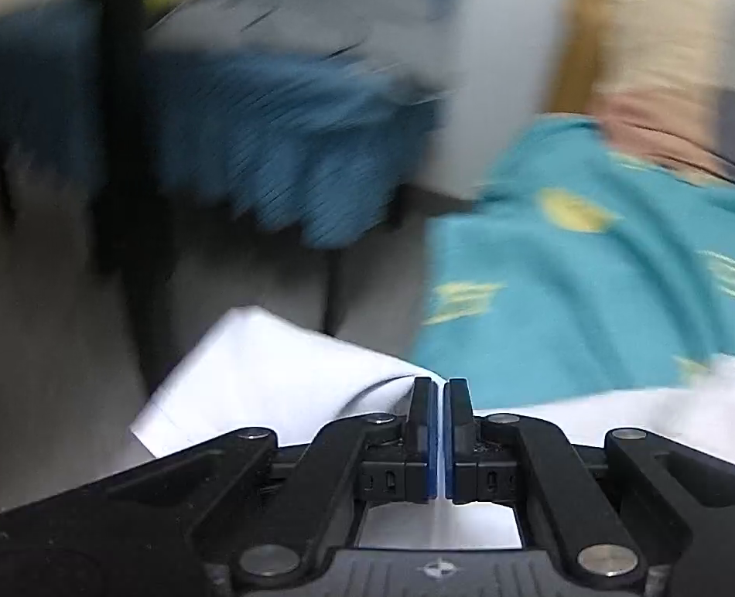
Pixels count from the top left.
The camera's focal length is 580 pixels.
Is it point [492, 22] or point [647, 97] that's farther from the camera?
point [492, 22]
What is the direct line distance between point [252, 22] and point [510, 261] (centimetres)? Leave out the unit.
51.1
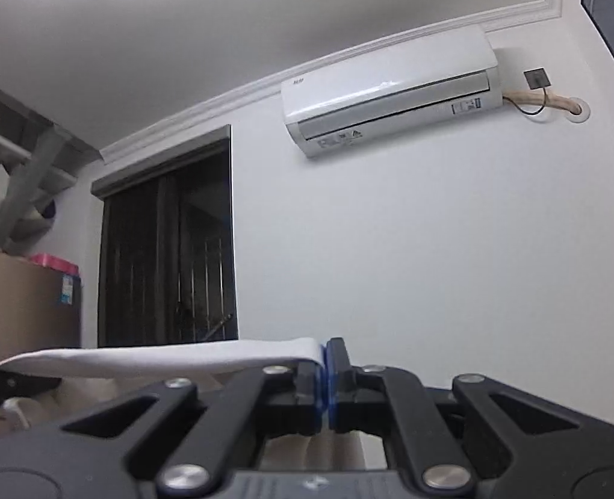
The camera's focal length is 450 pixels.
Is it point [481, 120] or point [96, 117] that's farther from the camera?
point [96, 117]
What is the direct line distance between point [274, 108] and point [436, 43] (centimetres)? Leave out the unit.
79.7
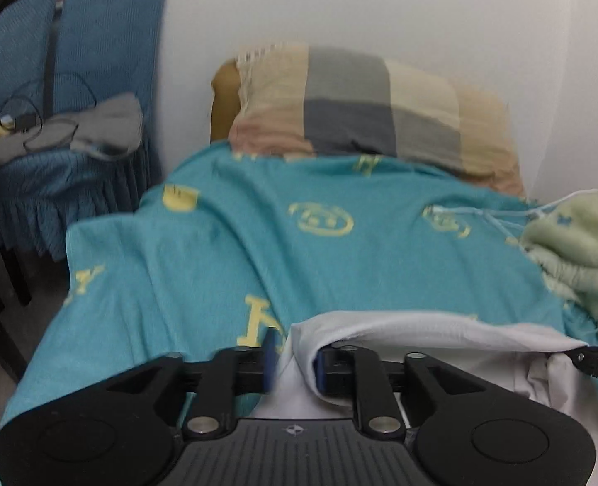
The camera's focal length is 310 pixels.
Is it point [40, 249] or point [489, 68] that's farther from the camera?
point [489, 68]
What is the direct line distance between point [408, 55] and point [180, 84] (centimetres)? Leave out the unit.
58.3
